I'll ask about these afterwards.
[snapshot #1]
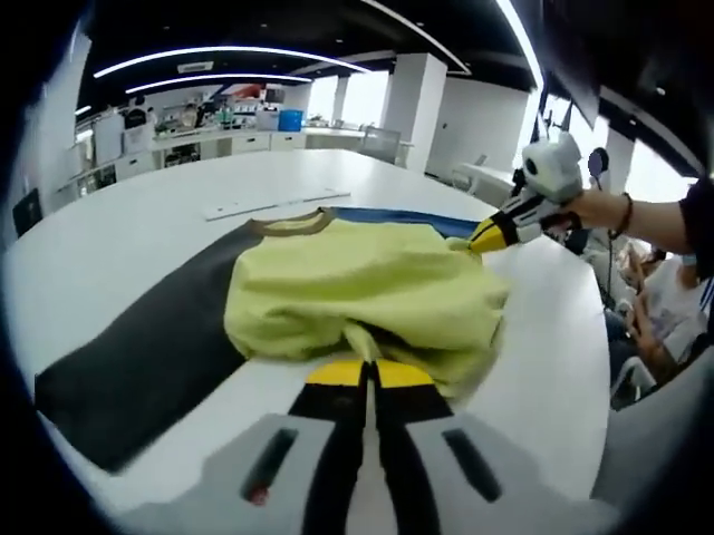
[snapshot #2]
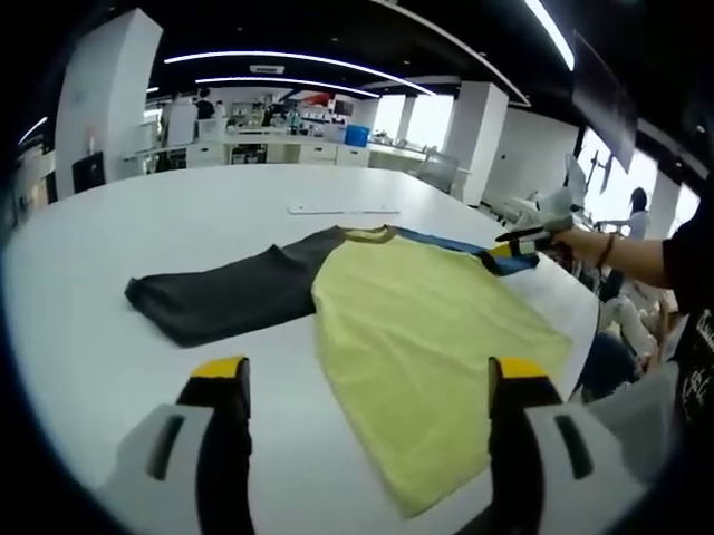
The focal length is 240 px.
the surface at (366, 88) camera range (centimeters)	596.1
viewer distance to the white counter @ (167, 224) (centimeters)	36.3
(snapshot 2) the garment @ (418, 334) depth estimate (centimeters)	26.8
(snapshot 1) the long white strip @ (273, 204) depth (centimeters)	38.8
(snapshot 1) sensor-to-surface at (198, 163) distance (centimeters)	63.1
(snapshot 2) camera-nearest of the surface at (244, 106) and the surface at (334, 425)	surface at (334, 425)
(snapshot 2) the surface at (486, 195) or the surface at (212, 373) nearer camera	surface at (212, 373)
